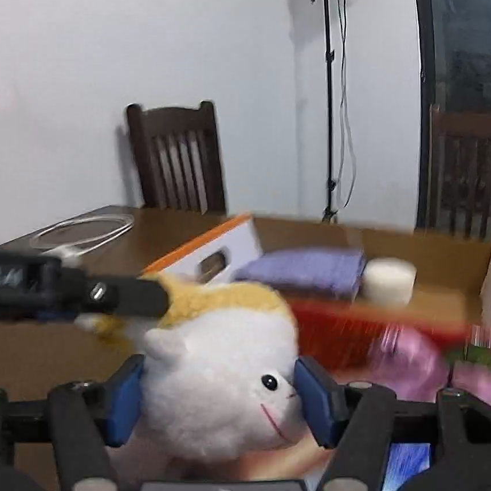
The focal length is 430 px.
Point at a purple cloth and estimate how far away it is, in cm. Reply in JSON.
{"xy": [321, 271], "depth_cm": 46.1}
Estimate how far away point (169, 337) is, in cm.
12.9
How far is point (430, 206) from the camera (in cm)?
118.4
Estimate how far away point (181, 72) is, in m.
1.150
